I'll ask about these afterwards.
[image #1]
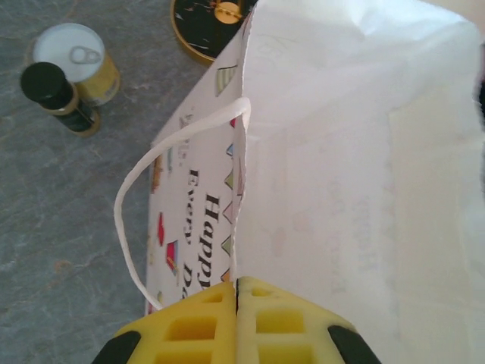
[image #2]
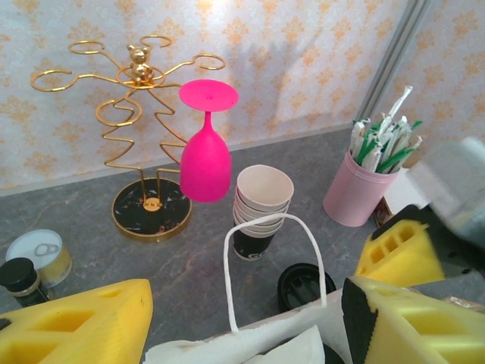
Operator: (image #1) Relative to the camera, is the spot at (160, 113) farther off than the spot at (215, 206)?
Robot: Yes.
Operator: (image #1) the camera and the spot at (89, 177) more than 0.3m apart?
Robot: Yes.
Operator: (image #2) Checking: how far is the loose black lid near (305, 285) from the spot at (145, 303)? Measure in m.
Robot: 0.423
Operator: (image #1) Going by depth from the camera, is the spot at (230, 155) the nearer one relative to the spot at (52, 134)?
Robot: Yes.
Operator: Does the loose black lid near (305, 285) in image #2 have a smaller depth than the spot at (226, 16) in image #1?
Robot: No.
